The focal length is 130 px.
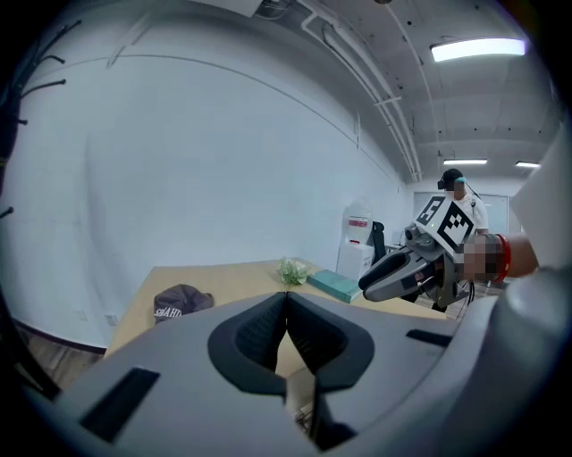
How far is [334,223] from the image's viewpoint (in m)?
1.541

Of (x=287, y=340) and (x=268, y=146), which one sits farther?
(x=268, y=146)

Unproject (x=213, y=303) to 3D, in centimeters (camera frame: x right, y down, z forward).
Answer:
(-26.0, 27.5, 40.6)

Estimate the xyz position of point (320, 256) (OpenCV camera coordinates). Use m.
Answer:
(0.369, 0.333, 1.447)

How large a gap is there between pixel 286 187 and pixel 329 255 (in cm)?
94.3

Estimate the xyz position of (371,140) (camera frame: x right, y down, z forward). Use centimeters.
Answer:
(162.2, -165.7, 209.3)

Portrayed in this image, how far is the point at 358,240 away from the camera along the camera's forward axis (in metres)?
1.524

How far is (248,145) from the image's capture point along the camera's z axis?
0.902 metres

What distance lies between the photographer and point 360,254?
1.422 meters

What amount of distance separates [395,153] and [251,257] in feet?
15.662

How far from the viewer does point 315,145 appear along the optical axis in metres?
1.276

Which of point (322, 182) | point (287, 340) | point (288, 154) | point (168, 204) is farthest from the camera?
point (322, 182)

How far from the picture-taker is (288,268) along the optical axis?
0.690 metres

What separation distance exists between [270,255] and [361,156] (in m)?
2.038

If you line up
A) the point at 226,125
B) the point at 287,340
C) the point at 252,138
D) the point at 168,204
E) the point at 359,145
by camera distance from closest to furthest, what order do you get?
1. the point at 287,340
2. the point at 168,204
3. the point at 226,125
4. the point at 252,138
5. the point at 359,145

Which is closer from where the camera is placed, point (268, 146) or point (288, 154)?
point (268, 146)

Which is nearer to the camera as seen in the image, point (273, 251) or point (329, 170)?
point (273, 251)

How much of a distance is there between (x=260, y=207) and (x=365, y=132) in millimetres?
2409

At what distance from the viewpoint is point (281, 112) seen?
1013 mm

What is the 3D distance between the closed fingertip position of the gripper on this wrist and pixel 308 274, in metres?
0.679

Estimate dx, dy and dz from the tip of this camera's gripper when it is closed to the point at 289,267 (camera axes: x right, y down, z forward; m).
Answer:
(0.004, 0.161, 0.580)

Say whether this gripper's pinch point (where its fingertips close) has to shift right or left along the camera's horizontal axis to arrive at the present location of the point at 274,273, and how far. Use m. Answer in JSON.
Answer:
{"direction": "left", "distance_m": 0.082}

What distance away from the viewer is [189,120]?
0.641 metres

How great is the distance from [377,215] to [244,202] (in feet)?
8.175

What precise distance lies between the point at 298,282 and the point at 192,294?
482mm

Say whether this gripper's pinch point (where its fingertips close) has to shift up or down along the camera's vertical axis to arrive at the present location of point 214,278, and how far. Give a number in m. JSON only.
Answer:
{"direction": "down", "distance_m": 0.219}

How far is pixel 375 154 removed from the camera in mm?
2199
